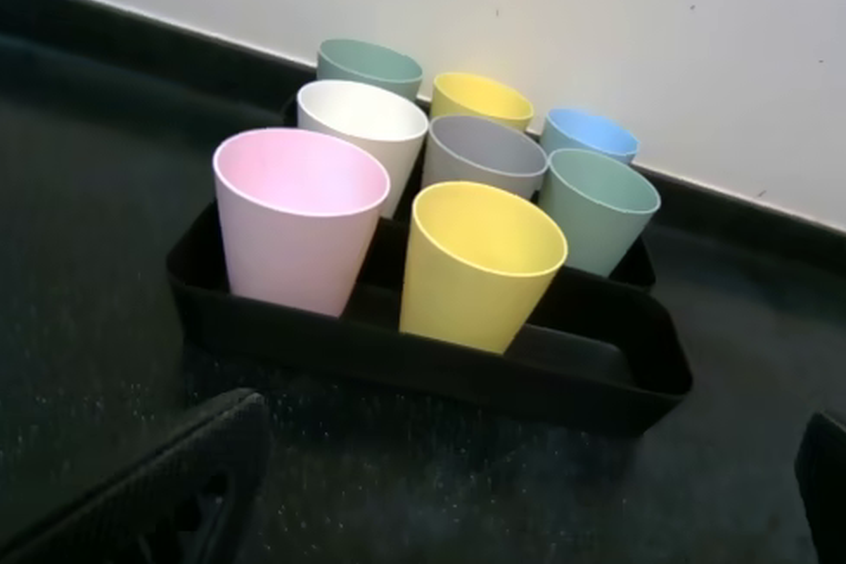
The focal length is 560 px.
> Would a 5.5 in slot accommodate the pink cup seen at (301, 185) widthwise? Yes or no?
Yes.
> How far should the jaws open to grab the yellow cup seen at (487, 241), in inches?
Roughly 2.7 in.
> How far does the camera sit from the yellow cup seen at (487, 241), in inches?
Roughly 12.9 in.
